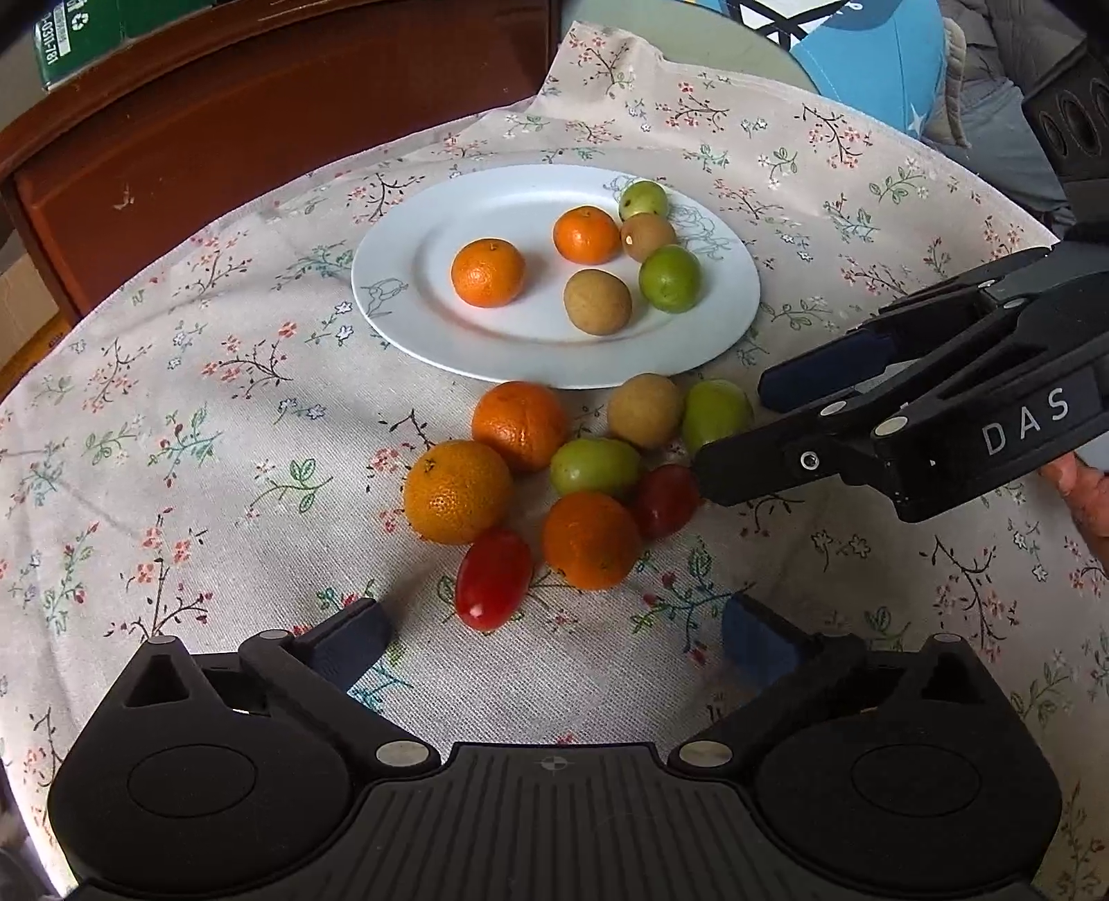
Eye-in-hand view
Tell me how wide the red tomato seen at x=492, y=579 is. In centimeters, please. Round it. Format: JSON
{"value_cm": 2}
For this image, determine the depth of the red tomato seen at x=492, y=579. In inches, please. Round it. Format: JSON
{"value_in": 6}
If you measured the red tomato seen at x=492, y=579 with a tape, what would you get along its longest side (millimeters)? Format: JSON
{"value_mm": 30}
